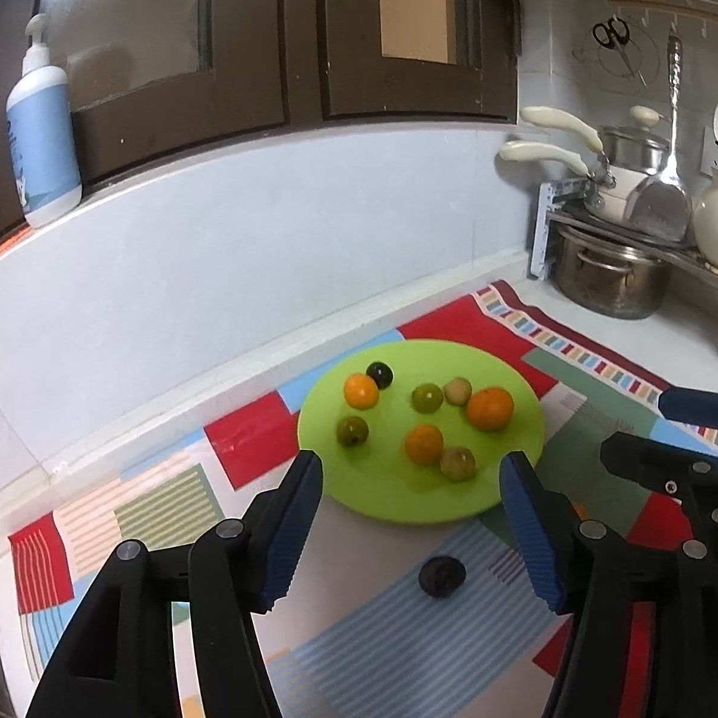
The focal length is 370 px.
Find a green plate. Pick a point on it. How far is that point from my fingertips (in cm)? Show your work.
Where the fingertips would meet: at (409, 459), depth ≈ 13.1 cm
Green plate: at (373, 477), depth ≈ 28.6 cm
Ahead = object depth - fingertip depth = 28.6 - 13.1 = 15.5 cm
Right of the fingertips ≈ -3.0 cm
Down from the fingertips ≈ 5.7 cm
Distance = √(ahead² + right² + down²) = √(15.5² + (-3.0)² + 5.7²) = 16.8 cm
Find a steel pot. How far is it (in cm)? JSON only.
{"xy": [606, 277], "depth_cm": 45.7}
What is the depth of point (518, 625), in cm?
19.1
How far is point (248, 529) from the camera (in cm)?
7.4
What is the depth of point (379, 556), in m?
0.240
